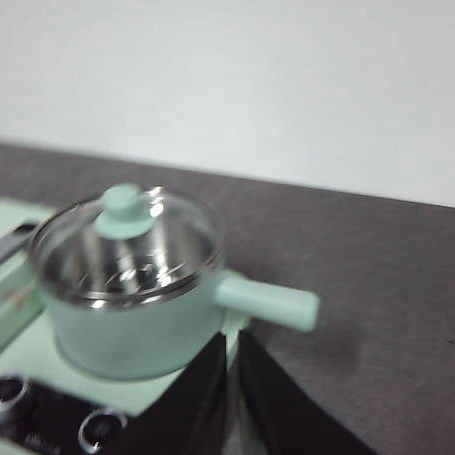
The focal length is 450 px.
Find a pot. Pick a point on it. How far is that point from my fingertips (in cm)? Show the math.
Where the fingertips would meet: pixel (233, 346), depth ≈ 12.3 cm
Pot: pixel (149, 300), depth ≈ 32.0 cm
Forward = object depth - fingertip depth = 32.0 - 12.3 = 19.7 cm
Right of the fingertips ≈ -5.8 cm
Down from the fingertips ≈ 1.5 cm
Distance = √(forward² + right² + down²) = √(19.7² + (-5.8)² + 1.5²) = 20.6 cm
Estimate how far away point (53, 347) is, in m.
0.394
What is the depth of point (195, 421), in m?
0.078
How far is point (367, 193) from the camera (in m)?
0.727
